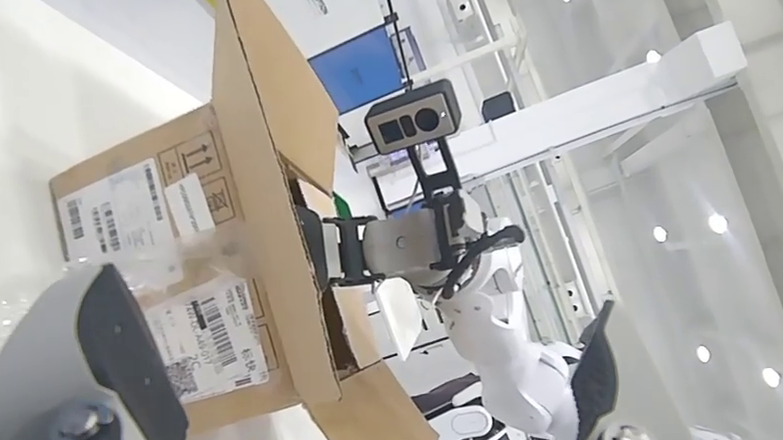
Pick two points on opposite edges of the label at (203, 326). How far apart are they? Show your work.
Real size ≈ 8.3 cm
Endpoints: (193, 289), (221, 393)
Apparent size = √((221 - 193)² + (393 - 289)²) = 108 px
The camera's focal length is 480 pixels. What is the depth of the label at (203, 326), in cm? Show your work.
Depth = focal length · real size / apparent size = 480 · 8.3 / 108 = 36.9 cm
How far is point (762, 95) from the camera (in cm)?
412.3
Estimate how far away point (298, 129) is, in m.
0.536
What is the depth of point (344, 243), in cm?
34.1
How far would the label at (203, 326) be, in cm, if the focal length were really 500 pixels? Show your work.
Depth = focal length · real size / apparent size = 500 · 8.3 / 108 = 38.4 cm
